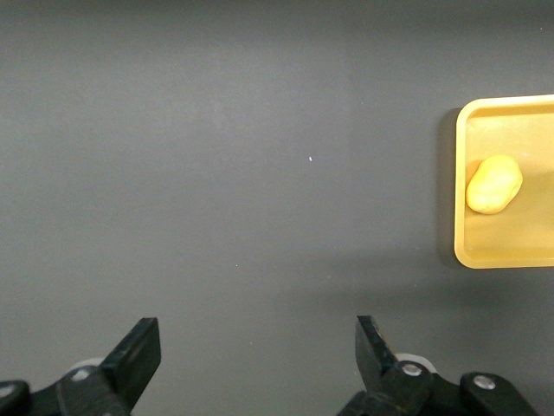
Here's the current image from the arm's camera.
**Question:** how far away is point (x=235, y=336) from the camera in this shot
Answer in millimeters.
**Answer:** Maybe 600mm.

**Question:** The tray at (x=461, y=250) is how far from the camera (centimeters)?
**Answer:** 53cm or so.

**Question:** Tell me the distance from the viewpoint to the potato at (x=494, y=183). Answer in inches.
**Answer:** It's roughly 20in from the lens.

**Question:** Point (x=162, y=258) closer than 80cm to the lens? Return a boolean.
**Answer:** true

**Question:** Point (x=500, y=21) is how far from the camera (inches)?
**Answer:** The camera is 20in from point (x=500, y=21).

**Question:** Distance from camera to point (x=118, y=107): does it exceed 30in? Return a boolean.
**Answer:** false

